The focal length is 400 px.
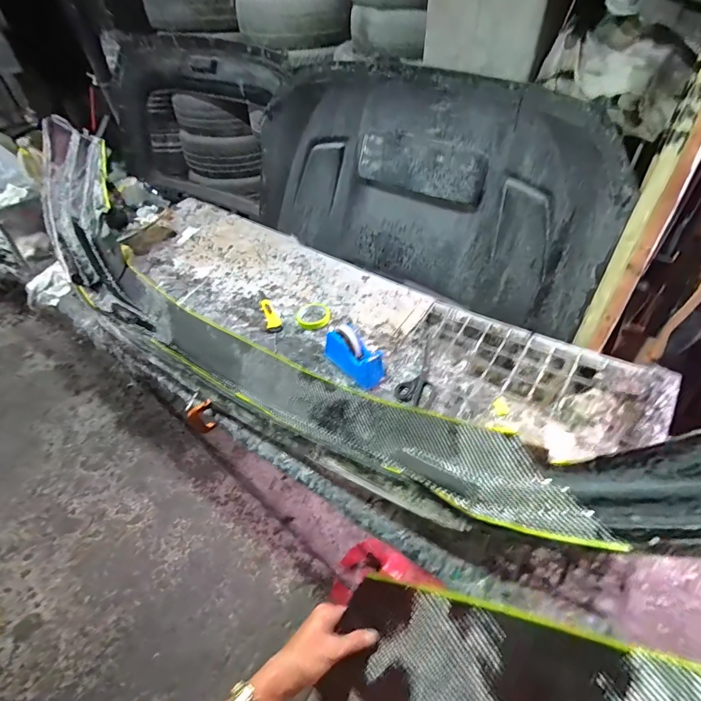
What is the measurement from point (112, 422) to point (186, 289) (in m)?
1.11

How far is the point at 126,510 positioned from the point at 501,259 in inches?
74.37

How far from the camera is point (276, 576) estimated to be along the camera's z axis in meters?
1.44

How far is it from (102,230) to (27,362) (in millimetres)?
1625

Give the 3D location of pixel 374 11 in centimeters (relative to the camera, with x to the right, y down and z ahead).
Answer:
(10.2, -143.0, 169.6)

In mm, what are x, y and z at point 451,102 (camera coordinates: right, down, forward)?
(386, -946, 1530)

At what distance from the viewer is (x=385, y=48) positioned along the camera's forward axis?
5.870ft

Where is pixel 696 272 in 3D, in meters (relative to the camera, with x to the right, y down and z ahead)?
(1.190, -0.269, 1.381)

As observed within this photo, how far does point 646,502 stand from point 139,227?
1.76 m

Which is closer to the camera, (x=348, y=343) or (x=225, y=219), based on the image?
(x=348, y=343)

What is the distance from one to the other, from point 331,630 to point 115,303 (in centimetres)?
105.2

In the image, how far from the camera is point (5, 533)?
5.690ft

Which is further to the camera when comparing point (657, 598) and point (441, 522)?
point (657, 598)

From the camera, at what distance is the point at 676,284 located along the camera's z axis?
1466 mm

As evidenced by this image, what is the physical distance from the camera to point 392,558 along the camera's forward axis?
118.5 cm

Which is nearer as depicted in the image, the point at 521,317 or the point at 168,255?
the point at 168,255

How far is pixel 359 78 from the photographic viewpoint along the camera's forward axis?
1703 millimetres

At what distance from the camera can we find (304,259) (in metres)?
1.35

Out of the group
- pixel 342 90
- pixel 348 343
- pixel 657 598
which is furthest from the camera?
pixel 342 90

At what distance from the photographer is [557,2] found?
1275 mm

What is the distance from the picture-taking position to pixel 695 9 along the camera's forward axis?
1.08 m

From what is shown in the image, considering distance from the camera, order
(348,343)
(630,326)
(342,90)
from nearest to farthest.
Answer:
1. (348,343)
2. (630,326)
3. (342,90)

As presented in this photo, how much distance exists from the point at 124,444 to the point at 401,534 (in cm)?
166.2
